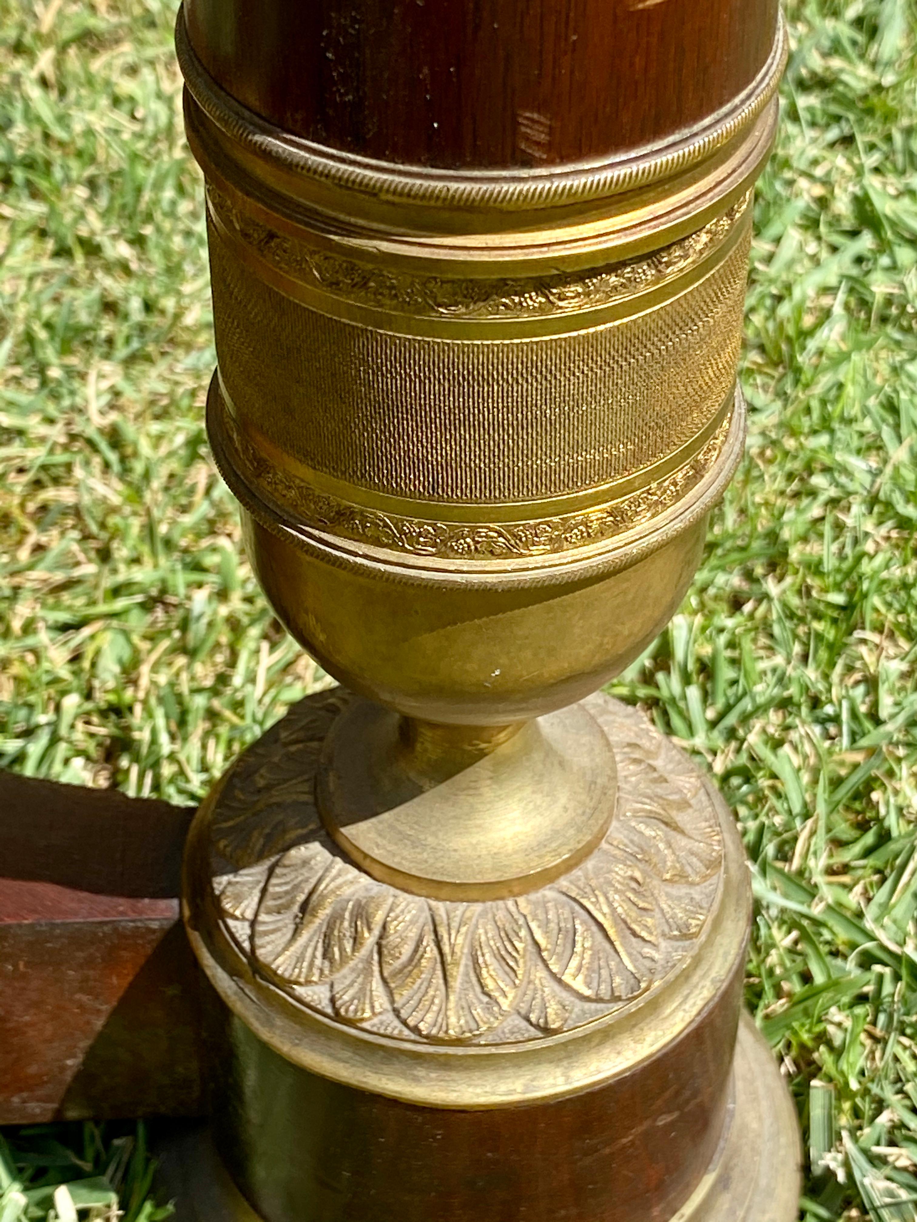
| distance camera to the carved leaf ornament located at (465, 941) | 0.460m |
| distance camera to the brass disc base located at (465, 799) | 0.471m |
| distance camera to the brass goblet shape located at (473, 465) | 0.383m |
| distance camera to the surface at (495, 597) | 0.401m |
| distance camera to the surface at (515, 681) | 0.415m |
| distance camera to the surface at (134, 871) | 0.492m |
